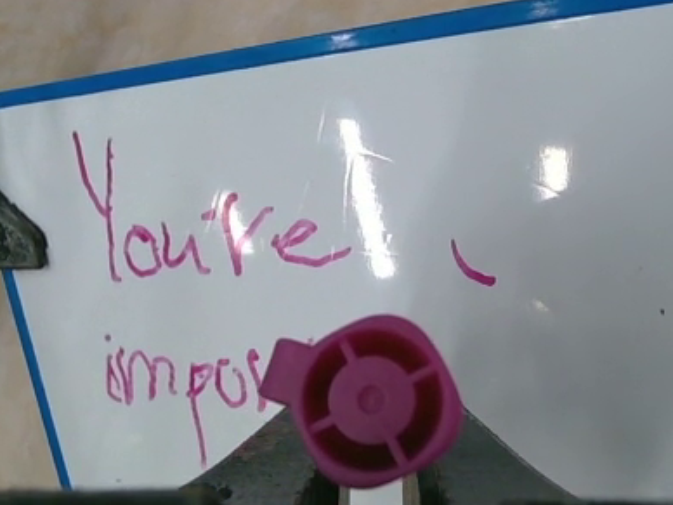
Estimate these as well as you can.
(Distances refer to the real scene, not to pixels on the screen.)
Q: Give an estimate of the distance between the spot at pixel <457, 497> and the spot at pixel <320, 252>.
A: 134 mm
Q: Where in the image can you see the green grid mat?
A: I don't see the green grid mat anywhere in the frame.
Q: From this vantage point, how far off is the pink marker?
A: 78 mm
